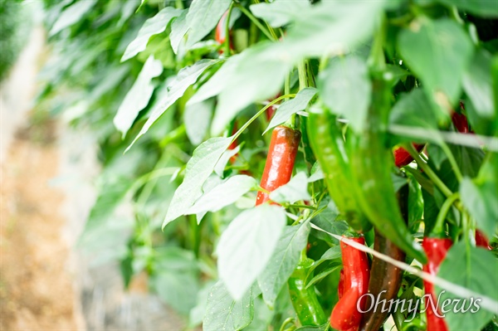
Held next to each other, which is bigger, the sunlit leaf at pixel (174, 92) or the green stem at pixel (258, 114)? the sunlit leaf
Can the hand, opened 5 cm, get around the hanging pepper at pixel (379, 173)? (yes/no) yes
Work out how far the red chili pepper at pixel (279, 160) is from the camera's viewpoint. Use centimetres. 53.0 cm
